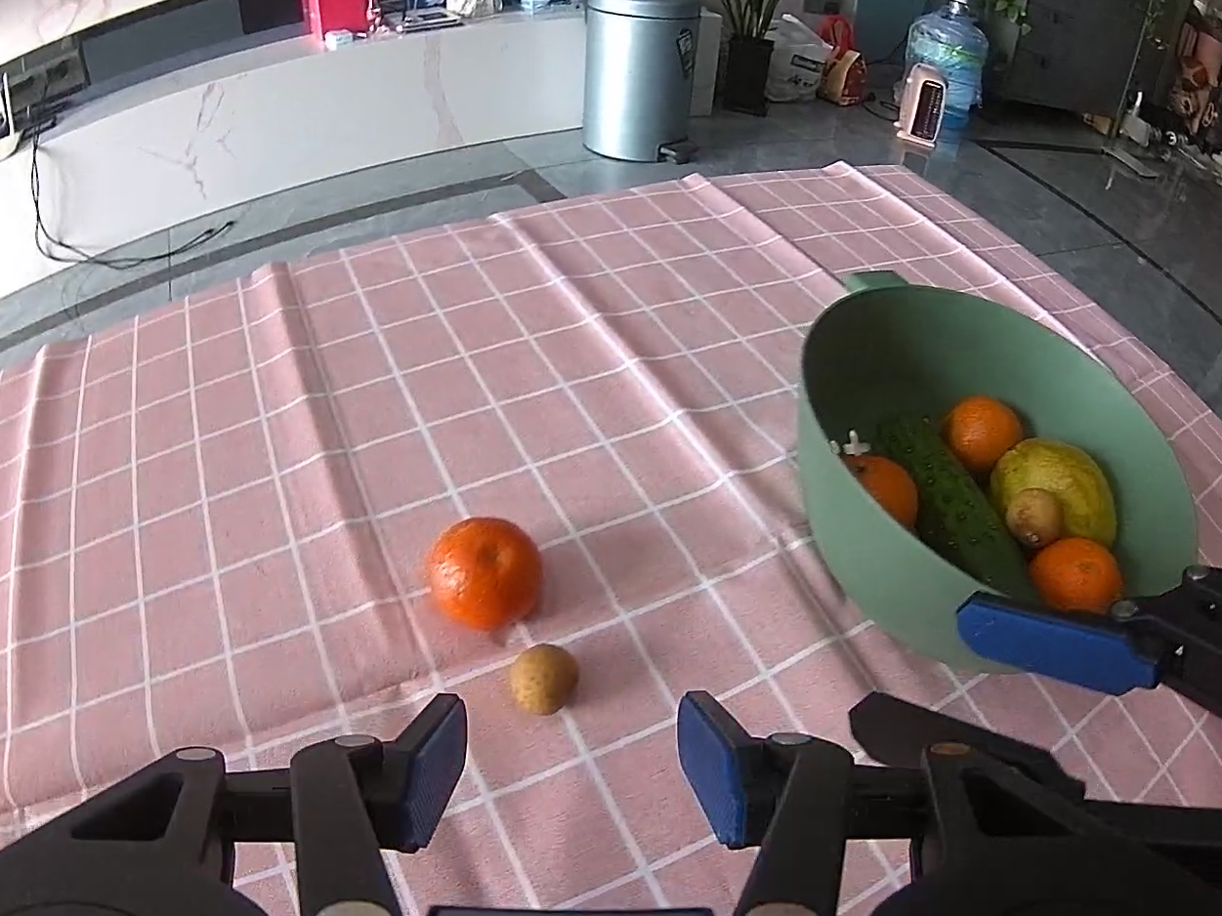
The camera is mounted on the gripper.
Which side of the cucumber at (952,495), right or left from the camera's view, can a gripper come in from sideways with no risk of bumping the small brown fruit at (544,678)?
=> right
After the wrist spins the camera half a turn around its viewing axis, where would the small brown fruit at (544,678) be relative to the cucumber at (952,495): left or right?
=> right
